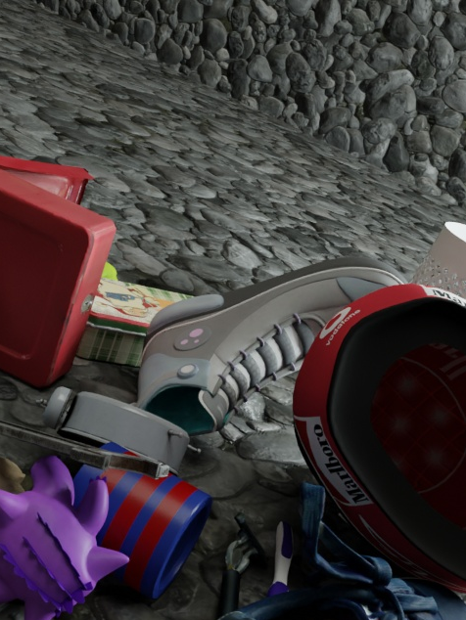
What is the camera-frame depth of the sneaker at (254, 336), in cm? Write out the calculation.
Edge pixels: (154, 415), (362, 257)
True span parallel to the image plane ≈ 22.5 cm
Span in pixels = √((362 - 154)² + (415 - 257)²) = 261 px
Focal length ≈ 900 px
Depth = focal length · true span / span in pixels = 900 · 22.5 / 261 = 77.6 cm
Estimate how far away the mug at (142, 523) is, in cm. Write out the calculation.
Edge pixels: (76, 498), (212, 499)
True span parallel to the image plane ≈ 9.1 cm
Span in pixels = √((212 - 76)² + (499 - 498)²) = 136 px
Depth = focal length · true span / span in pixels = 900 · 9.1 / 136 = 60.2 cm
